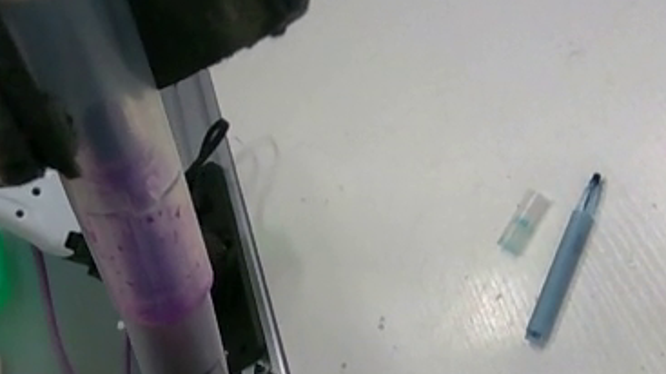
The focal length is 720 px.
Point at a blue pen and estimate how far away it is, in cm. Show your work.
Pixel: (565, 264)
Opposite edges: (533, 344), (598, 175)
Apparent span = sqrt((598 - 533)^2 + (344 - 175)^2) = 181 px
Physical span: about 10.7 cm
Depth = focal length * physical span / apparent span = 720 * 10.7 / 181 = 42.6 cm
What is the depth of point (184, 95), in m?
0.720
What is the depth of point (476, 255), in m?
0.462
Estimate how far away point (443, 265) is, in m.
0.476
